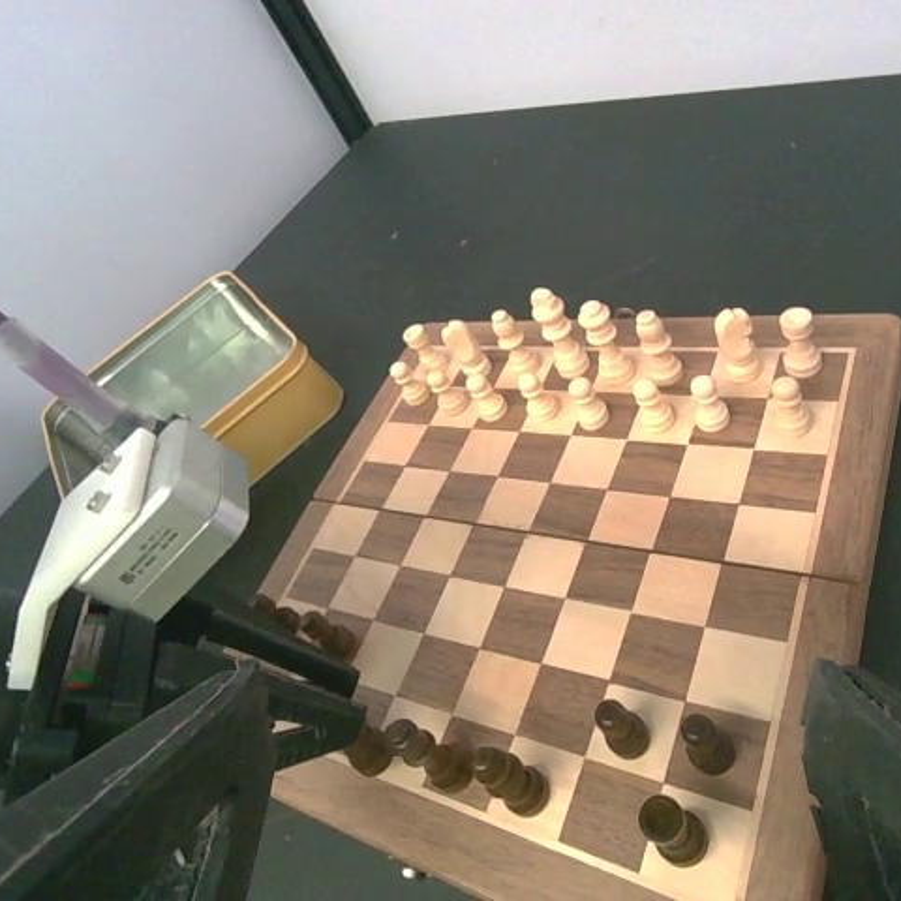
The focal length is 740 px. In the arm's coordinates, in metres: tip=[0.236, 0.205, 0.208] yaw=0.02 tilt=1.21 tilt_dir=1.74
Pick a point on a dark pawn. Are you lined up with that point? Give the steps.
Dark pawn: at (671, 826)
Where the gripper would land if lowered vertically: below the image
Error right in the image ≈ -0.014 m
Error up in the image ≈ 0.023 m
Image right, in the arm's axes = (cos(yaw), sin(yaw)) = (cos(0.02), sin(0.02)) = (1.000, 0.020)
Image up, in the arm's axes = (-sin(yaw), cos(yaw)) = (-0.020, 1.000)
Move = error right × image right + error up × image up = -0.014 × (1.000, 0.020) + 0.023 × (-0.020, 1.000) = (-0.014, 0.023) m
New position = tip + move = (0.236, 0.205) + (-0.014, 0.023) = (0.222, 0.228) m
Length of the move = √((-0.014)² + 0.023²) = 0.027 m
Lined up (within 0.02 m)? 0.027 ≥ 0.02, so no
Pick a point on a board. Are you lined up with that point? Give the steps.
Board: at (526, 573)
Where the gripper would land if lowered vertically: below the image
Error right in the image ≈ -0.071 m
Error up in the image ≈ 0.140 m
Image right, in the arm's axes = (cos(yaw), sin(yaw)) = (cos(0.02), sin(0.02)) = (1.000, 0.020)
Image up, in the arm's axes = (-sin(yaw), cos(yaw)) = (-0.020, 1.000)
Move = error right × image right + error up × image up = -0.071 × (1.000, 0.020) + 0.140 × (-0.020, 1.000) = (-0.074, 0.139) m
New position = tip + move = (0.236, 0.205) + (-0.074, 0.139) = (0.162, 0.344) m
Length of the move = √((-0.074)² + 0.139²) = 0.157 m
Lined up (within 0.02 m)? 0.157 ≥ 0.02, so no
